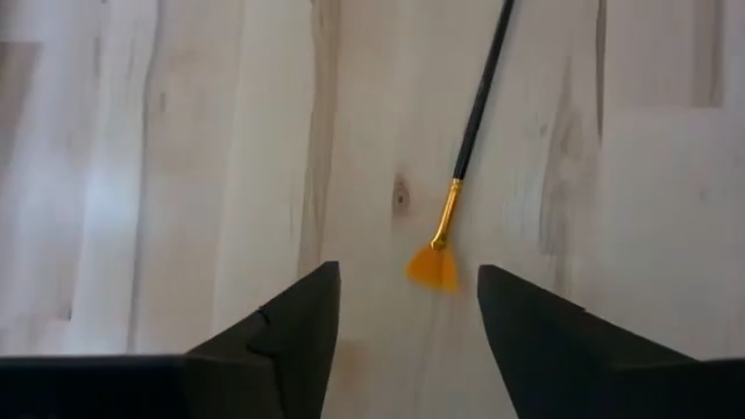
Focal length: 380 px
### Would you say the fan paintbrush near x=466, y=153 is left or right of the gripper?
Right

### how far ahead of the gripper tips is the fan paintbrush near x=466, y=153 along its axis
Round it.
3 in

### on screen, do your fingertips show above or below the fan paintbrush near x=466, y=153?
Below

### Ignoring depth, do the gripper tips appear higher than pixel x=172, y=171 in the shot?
No

